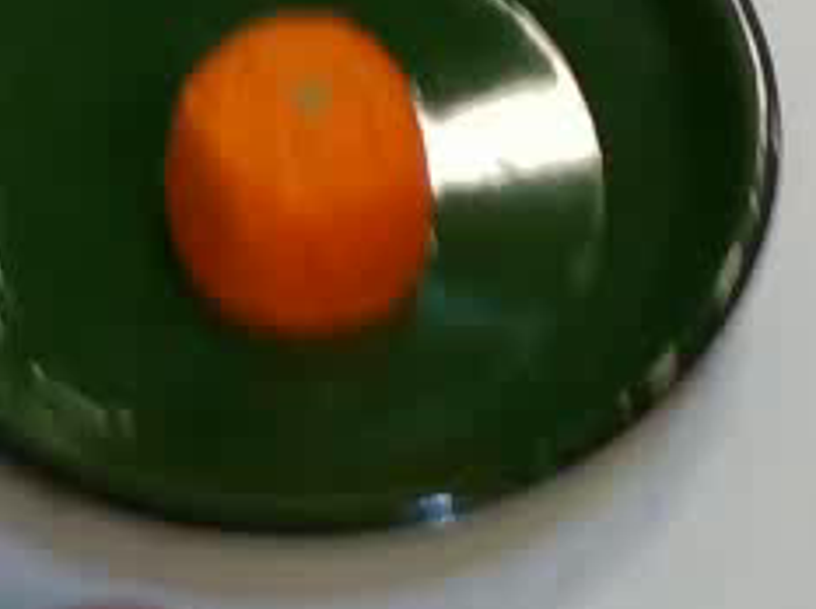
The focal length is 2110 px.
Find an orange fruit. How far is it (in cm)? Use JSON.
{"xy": [299, 190], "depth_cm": 46.3}
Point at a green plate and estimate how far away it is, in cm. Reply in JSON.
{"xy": [569, 26], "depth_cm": 53.7}
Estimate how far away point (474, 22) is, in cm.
54.1
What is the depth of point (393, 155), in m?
0.469
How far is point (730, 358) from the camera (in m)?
0.497
